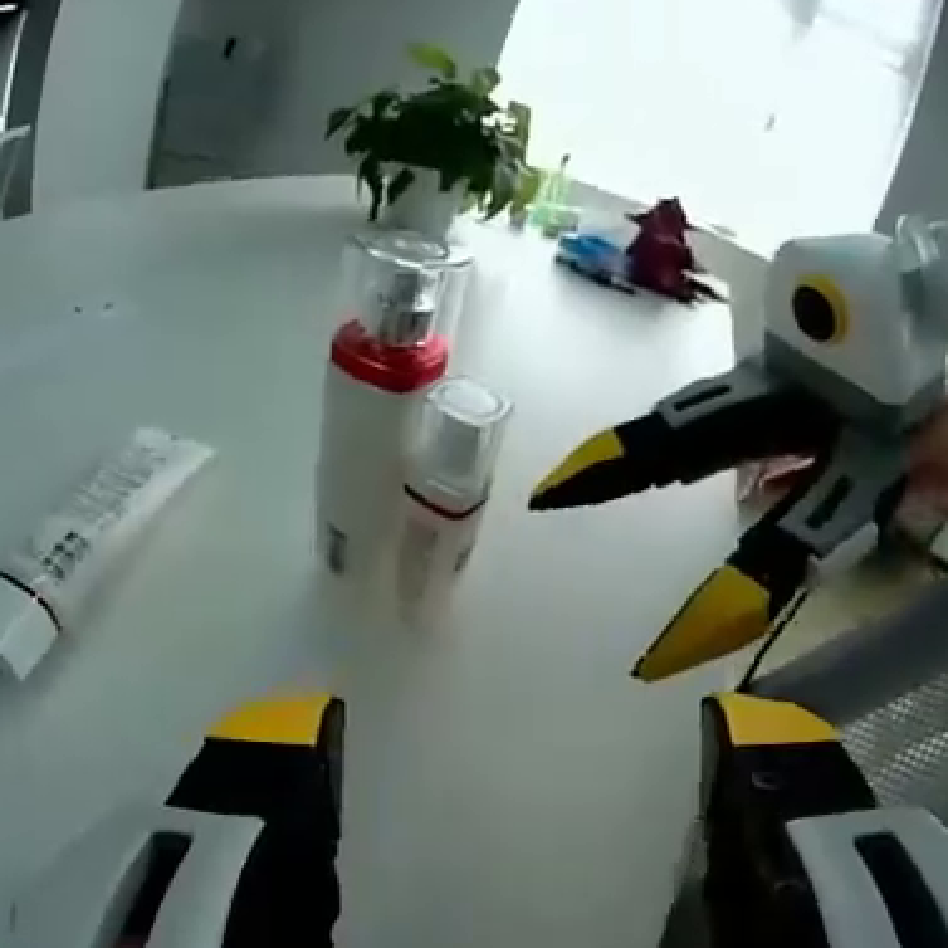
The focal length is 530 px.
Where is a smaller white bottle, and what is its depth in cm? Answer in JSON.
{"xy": [466, 416], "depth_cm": 18.5}
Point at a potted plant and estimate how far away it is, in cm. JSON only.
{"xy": [438, 152], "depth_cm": 78.0}
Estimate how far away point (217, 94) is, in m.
2.243
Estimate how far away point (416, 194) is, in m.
0.827
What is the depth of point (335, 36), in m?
2.006
